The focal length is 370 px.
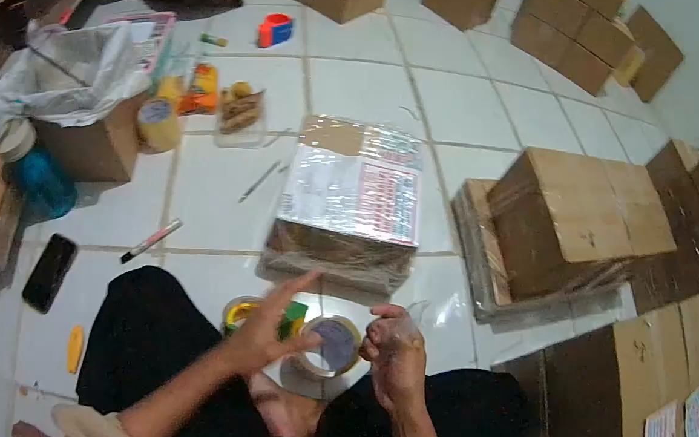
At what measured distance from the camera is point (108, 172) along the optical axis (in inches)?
25.64

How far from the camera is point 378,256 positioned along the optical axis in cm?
58.7

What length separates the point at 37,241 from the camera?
0.580m

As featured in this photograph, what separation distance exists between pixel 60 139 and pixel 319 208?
50.5 centimetres

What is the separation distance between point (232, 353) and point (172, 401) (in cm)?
9.1

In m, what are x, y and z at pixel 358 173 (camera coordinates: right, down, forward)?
(0.015, -0.074, 0.606)

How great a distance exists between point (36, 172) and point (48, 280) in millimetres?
218

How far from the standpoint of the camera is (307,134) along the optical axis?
0.643 meters

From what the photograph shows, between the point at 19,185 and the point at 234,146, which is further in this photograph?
the point at 234,146

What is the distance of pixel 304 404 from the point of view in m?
0.541

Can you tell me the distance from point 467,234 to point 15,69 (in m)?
1.000

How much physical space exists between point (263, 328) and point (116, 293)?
281 millimetres

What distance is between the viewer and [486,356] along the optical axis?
0.691 m

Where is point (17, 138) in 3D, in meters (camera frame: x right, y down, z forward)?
(-0.568, -0.139, 0.445)

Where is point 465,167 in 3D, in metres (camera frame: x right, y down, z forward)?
(0.300, -0.126, 0.919)

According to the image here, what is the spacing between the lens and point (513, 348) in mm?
704

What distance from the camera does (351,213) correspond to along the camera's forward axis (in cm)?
57.0

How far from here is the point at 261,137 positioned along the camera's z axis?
0.821m

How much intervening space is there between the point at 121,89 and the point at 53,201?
0.282m
